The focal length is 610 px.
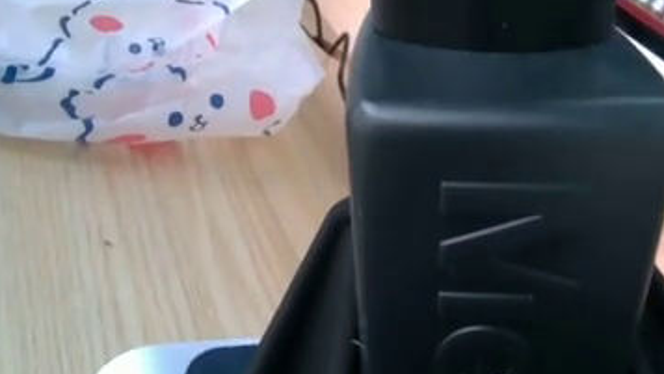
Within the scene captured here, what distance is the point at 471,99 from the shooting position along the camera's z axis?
0.06 m

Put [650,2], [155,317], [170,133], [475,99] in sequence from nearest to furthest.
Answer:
[475,99] < [155,317] < [170,133] < [650,2]

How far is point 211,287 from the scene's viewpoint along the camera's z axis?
24.7 centimetres

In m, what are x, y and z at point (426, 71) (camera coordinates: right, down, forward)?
(0.010, -0.012, 0.064)

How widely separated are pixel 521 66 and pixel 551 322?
0.03 meters

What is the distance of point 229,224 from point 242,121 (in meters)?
0.06

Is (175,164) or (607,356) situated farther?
(175,164)

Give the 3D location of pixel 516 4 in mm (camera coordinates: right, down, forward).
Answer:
(19, -19, 63)

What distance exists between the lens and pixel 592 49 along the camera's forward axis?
6.6 cm

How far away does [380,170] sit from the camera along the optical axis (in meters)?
0.06

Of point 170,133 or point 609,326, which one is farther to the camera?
point 170,133

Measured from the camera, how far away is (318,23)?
0.63 meters

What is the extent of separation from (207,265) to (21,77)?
0.10 metres

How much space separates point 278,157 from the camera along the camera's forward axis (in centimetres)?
36.4

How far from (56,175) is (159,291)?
6.7 cm

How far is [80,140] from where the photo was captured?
0.891 ft

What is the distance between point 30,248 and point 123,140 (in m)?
0.08

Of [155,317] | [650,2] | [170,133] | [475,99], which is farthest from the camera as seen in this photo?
[650,2]

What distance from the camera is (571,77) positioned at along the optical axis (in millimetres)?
61

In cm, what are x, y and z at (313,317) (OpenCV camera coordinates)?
(-0.3, 2.0, 9.3)

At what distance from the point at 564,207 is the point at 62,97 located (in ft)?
0.79

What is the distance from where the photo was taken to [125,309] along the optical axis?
21.7 cm

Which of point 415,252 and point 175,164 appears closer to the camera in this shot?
point 415,252
